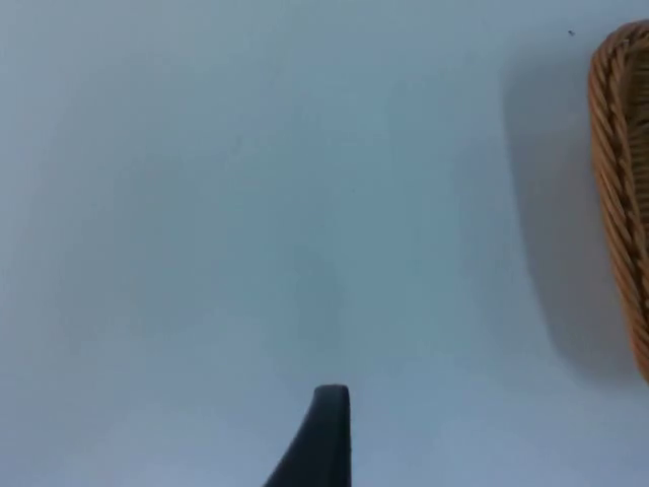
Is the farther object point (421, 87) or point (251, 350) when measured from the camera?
point (421, 87)

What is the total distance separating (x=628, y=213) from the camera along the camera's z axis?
0.299 metres

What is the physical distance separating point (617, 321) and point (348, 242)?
15.5 centimetres

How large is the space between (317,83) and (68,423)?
0.238m

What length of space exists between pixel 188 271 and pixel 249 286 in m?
0.036

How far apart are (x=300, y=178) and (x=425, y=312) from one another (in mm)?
106

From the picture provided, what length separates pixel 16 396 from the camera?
0.338 meters

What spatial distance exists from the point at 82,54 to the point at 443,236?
24.2cm

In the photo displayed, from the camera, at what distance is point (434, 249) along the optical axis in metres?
0.357

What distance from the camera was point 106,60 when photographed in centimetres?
37.8

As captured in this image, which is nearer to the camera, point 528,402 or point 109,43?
point 528,402

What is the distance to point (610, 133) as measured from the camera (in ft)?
1.000

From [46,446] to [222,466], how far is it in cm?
9.4

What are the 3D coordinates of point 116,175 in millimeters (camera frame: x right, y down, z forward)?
(-123, -46, 364)

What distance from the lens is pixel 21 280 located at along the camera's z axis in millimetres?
350

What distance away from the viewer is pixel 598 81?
1.012 ft

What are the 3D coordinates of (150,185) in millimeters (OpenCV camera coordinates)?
(-103, -41, 362)

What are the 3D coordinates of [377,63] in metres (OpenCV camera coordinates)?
(0.030, -0.116, 0.380)

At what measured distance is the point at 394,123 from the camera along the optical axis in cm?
37.2

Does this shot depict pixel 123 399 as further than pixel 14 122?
No

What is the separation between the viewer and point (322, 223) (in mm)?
359
